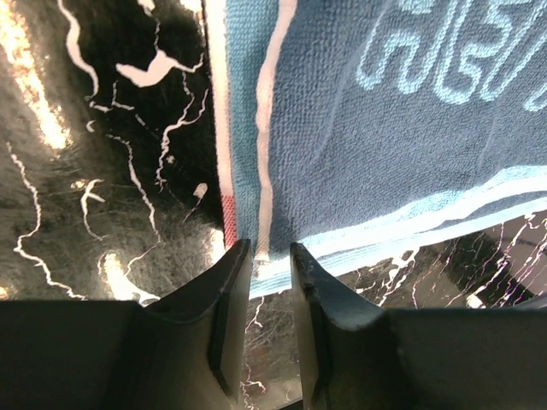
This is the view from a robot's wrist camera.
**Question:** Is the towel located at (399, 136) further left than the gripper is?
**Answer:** No

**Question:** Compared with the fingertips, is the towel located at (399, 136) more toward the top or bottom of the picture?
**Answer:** The towel located at (399, 136) is nearer the top of the picture than the fingertips.

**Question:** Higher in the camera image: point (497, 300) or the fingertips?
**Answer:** The fingertips are higher in the camera image.

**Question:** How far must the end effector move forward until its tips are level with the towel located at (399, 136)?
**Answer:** Roughly 3.3 cm ahead of the tips.

